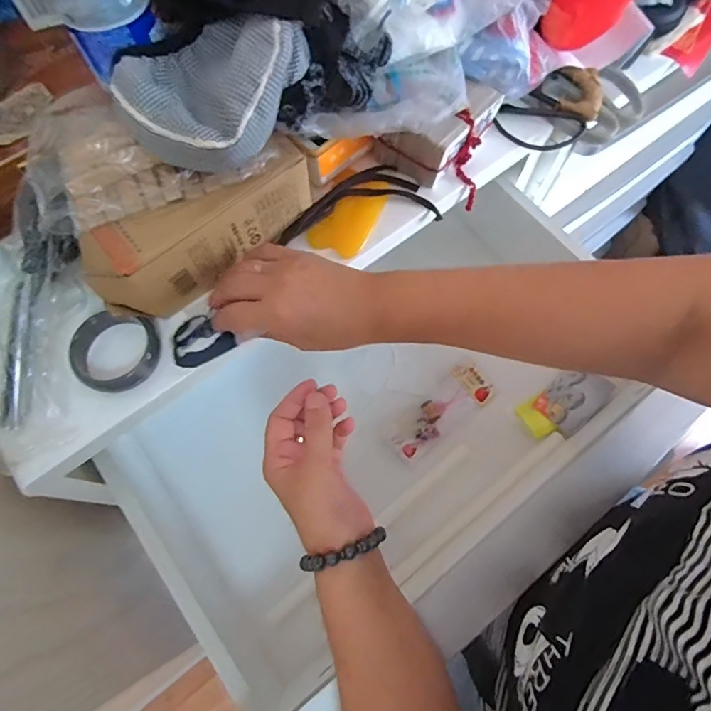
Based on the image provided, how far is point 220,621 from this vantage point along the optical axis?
0.45m

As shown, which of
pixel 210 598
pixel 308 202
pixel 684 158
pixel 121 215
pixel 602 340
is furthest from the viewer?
pixel 684 158

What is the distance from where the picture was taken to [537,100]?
482 millimetres

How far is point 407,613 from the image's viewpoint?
0.34 meters

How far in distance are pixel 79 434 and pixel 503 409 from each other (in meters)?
0.42

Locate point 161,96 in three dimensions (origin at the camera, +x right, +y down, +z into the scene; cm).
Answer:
(-12.6, -16.9, 31.0)

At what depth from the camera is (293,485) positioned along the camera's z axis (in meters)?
0.35

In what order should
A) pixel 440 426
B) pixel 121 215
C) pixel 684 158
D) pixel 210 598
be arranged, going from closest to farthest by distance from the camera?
pixel 121 215 → pixel 210 598 → pixel 440 426 → pixel 684 158

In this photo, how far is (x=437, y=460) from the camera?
529mm

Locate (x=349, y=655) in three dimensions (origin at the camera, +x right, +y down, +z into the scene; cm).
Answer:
(-0.4, 19.3, 30.8)

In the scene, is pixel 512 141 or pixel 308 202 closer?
pixel 308 202

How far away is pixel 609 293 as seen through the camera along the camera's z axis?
0.976 ft

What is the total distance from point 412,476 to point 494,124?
37.1cm

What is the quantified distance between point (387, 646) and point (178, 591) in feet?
0.64

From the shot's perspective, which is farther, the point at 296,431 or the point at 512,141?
the point at 512,141

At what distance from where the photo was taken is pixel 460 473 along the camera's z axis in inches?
20.71

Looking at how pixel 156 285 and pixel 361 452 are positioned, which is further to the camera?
pixel 361 452

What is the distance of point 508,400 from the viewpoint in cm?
54.9

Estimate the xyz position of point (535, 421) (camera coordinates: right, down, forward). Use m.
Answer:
(0.204, 0.074, 0.540)

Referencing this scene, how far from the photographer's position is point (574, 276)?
0.31m

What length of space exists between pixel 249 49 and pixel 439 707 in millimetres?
435

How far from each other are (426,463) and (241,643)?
0.825 feet

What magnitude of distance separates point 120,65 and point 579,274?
1.071 ft
